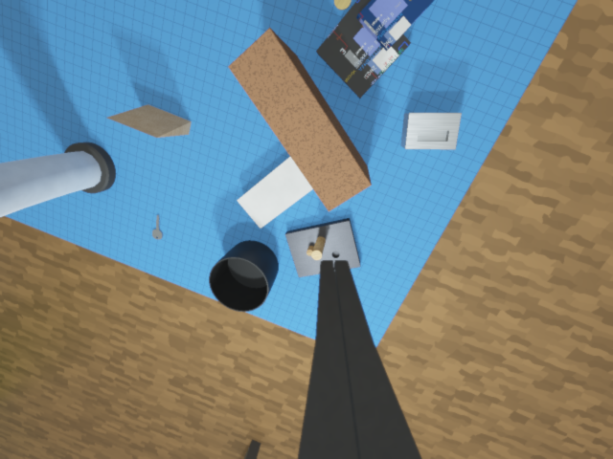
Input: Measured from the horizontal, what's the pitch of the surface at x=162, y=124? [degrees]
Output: 76
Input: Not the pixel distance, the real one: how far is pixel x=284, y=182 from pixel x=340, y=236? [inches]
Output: 5
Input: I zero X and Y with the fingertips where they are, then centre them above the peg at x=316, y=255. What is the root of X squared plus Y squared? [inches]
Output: 6
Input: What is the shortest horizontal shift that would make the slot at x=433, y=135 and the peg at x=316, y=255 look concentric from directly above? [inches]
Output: 9
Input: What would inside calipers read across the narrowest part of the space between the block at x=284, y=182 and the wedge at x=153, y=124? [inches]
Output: 5
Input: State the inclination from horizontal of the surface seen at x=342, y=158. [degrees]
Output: 0
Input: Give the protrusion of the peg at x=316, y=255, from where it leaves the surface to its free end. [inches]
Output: 2
